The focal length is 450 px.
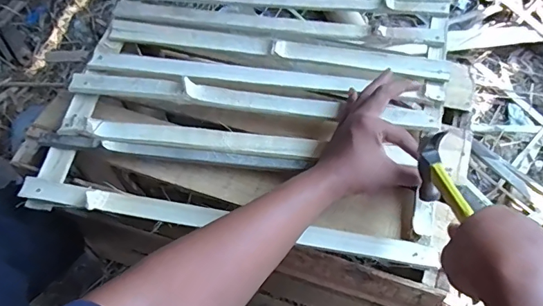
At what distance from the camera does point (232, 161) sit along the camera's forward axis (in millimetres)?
576

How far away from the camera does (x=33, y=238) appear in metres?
0.569

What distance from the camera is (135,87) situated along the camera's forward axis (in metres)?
0.629

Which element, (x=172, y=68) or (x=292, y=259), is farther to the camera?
(x=172, y=68)

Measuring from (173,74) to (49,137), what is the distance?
7.12 inches

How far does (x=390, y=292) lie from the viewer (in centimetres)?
54.0

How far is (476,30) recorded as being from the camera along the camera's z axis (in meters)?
1.115

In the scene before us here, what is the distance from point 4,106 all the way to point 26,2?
340 mm

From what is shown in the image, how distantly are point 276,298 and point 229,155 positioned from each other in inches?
15.09

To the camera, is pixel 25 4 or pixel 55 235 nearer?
pixel 55 235

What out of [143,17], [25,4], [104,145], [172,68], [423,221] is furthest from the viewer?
[25,4]

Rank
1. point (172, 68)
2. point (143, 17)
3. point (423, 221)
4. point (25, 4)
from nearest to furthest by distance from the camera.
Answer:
point (423, 221) → point (172, 68) → point (143, 17) → point (25, 4)

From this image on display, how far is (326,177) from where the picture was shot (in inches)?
18.99

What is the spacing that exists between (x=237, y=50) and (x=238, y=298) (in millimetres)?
386

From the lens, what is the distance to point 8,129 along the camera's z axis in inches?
41.01

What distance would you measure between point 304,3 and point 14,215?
0.508 meters

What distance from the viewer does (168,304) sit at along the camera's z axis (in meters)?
0.344

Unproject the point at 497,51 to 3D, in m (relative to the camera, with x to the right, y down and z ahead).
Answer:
(0.556, -0.246, 1.129)

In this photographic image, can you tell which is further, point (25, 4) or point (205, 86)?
point (25, 4)

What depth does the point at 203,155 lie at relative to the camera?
579mm

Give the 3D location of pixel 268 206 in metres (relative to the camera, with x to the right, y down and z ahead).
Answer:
(-0.003, 0.055, 0.452)

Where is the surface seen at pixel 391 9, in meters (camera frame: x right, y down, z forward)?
(0.180, -0.214, 0.699)

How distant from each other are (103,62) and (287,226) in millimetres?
390
